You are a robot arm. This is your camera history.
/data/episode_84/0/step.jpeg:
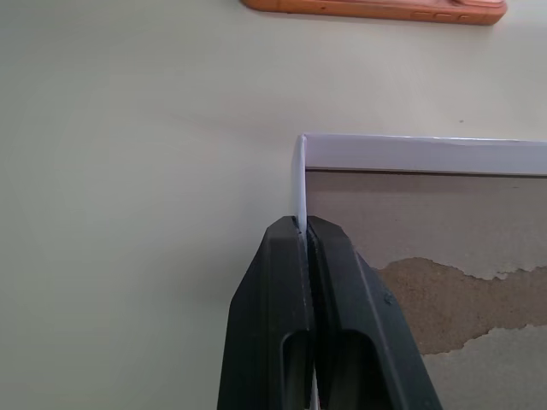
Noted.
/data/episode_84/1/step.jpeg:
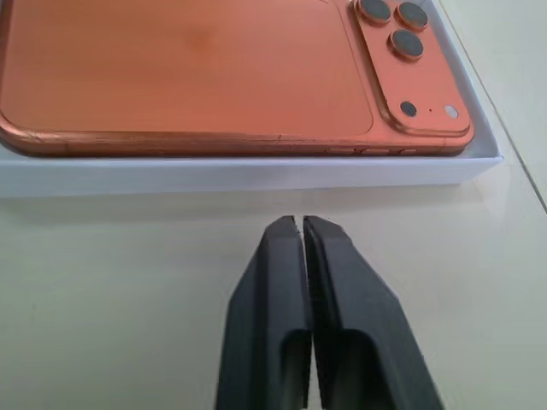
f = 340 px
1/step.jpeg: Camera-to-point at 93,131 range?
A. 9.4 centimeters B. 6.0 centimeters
A. 9.4 centimeters
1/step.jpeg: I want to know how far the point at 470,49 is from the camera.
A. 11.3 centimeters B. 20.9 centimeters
B. 20.9 centimeters
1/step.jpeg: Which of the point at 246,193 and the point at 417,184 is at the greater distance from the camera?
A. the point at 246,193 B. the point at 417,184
B. the point at 417,184
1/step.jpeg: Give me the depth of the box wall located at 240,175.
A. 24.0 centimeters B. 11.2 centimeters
B. 11.2 centimeters
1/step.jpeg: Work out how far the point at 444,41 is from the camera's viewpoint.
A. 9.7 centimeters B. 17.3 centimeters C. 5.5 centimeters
B. 17.3 centimeters
